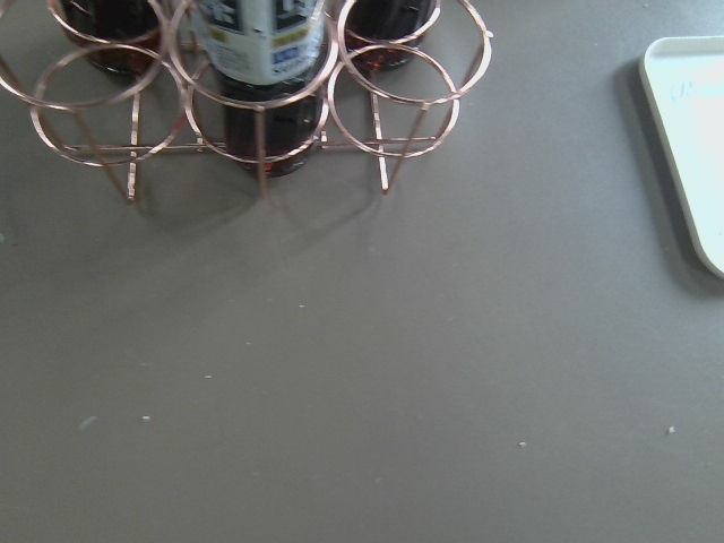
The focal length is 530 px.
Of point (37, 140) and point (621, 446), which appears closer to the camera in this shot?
point (37, 140)

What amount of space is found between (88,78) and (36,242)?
0.116 meters

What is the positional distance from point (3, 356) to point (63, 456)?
64 millimetres

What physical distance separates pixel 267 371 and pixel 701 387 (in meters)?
0.311

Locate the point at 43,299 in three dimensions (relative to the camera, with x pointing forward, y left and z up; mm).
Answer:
(301, 183, -14)

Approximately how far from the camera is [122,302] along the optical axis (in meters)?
0.310

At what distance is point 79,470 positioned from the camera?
281mm

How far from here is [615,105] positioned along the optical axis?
1.431ft

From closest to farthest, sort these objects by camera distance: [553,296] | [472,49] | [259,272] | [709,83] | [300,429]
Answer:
[300,429], [259,272], [553,296], [472,49], [709,83]

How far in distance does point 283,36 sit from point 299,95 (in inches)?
1.45

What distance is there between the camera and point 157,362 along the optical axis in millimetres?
305

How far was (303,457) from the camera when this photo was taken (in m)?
0.308

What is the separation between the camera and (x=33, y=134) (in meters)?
0.326

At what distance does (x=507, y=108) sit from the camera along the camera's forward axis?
1.352 ft

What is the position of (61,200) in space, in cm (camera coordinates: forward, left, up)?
(31.9, 18.3, 4.5)

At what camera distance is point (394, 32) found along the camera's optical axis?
376mm

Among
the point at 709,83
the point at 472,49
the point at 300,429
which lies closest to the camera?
the point at 300,429

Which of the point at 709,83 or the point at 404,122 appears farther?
the point at 709,83

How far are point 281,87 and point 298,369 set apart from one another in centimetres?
16.2

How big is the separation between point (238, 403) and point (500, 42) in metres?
0.346

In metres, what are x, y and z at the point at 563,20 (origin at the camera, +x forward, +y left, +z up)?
(0.452, -0.173, 0.218)

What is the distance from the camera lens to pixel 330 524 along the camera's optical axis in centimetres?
30.1

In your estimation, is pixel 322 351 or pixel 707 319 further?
pixel 707 319
